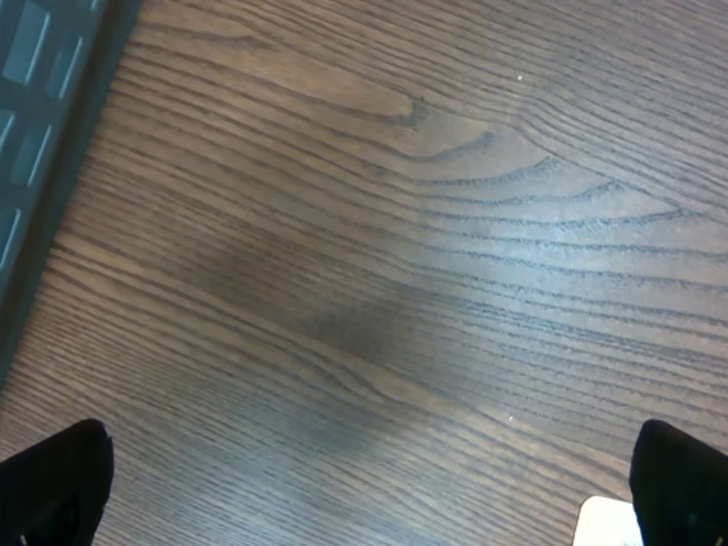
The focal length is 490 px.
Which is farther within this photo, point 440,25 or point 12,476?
point 440,25

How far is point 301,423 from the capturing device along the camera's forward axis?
24.4 centimetres

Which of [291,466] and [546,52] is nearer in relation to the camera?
[546,52]

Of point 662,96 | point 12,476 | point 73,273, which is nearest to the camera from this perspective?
point 12,476

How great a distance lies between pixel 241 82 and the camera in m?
0.23

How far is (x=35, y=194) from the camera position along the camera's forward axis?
0.20m

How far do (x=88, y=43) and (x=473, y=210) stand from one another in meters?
0.18

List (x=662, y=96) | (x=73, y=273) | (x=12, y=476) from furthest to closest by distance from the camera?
1. (x=73, y=273)
2. (x=662, y=96)
3. (x=12, y=476)

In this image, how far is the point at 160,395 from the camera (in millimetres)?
248

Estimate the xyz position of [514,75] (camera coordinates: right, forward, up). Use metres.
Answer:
(0.070, 0.226, 0.091)

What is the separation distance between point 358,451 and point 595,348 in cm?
12.4

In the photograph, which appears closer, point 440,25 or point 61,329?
point 440,25

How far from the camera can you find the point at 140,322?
24.6 cm

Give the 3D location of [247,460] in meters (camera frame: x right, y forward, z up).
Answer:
(-0.058, 0.247, -0.094)

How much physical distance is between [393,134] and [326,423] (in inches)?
5.65

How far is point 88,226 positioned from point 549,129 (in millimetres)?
228

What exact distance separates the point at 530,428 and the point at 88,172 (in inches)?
9.83

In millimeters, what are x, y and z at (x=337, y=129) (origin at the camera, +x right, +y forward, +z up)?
(-13, 233, 68)

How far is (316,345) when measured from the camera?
0.789ft

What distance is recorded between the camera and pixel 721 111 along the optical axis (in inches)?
8.71

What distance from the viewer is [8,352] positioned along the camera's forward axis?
0.800ft

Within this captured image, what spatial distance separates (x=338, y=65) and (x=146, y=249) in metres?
0.13

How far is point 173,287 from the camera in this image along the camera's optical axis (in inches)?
9.60
